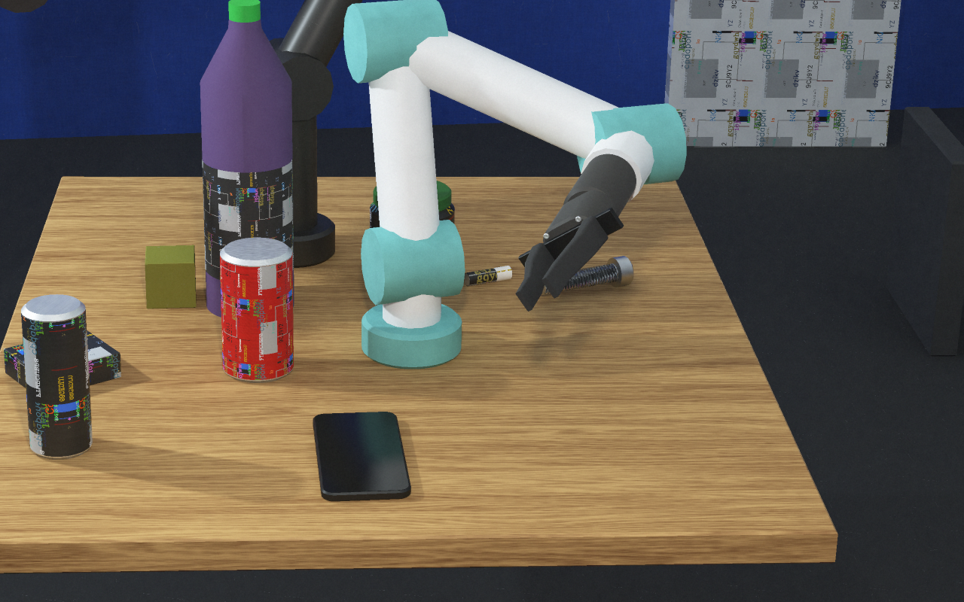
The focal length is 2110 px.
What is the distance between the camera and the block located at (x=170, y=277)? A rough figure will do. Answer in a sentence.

I'd estimate 2.1 m.

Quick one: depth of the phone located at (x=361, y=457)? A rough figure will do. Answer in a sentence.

The depth is 1.8 m.

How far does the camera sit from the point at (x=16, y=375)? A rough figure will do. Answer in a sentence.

The camera is 1.9 m from the point at (x=16, y=375).

